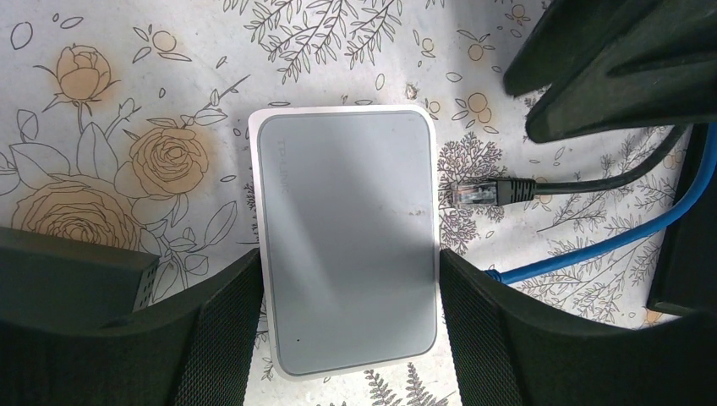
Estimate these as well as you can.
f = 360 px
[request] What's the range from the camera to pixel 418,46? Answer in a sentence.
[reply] The scene depth at pixel 418,46 is 0.167 m.
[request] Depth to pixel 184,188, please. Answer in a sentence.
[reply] Pixel 184,188 lies at roughly 0.141 m from the camera.
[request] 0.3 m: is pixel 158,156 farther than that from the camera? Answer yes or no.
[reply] no
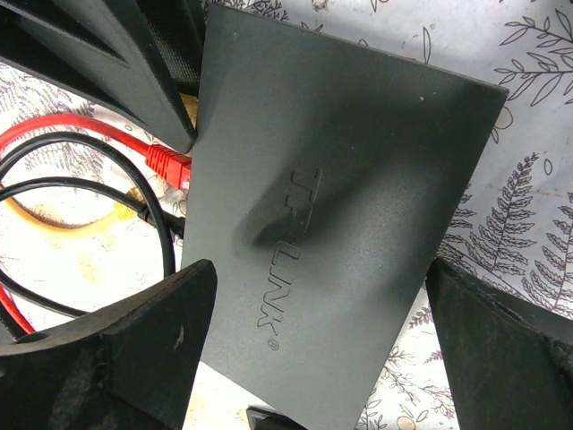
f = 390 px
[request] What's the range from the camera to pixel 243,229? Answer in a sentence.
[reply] The scene depth at pixel 243,229 is 0.156 m.
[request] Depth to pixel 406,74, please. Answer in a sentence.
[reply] Pixel 406,74 lies at roughly 0.107 m from the camera.
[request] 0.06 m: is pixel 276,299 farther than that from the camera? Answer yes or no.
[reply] yes
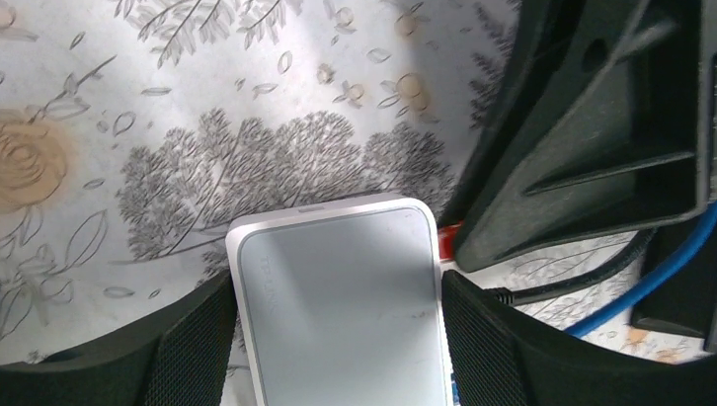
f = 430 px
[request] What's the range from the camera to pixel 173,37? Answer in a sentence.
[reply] The scene depth at pixel 173,37 is 0.144 m.
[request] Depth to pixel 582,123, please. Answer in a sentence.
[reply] Pixel 582,123 lies at roughly 0.132 m from the camera.
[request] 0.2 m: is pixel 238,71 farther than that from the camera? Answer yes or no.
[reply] no
